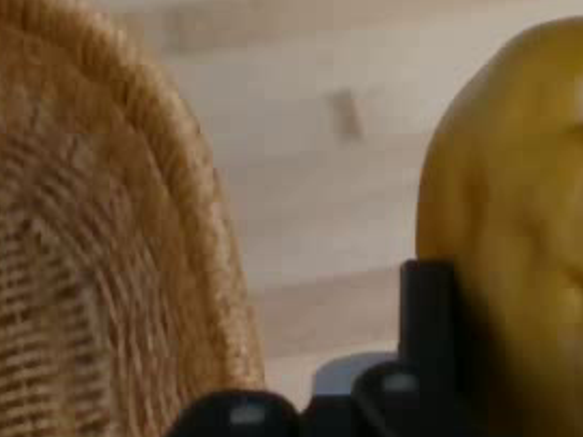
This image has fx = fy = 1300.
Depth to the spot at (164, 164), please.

37.2 centimetres

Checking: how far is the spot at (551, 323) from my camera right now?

16.0 centimetres

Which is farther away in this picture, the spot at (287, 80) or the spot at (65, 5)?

the spot at (287, 80)

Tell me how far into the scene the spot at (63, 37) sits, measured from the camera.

39.8 centimetres

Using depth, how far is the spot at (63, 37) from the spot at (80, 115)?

3.3 centimetres

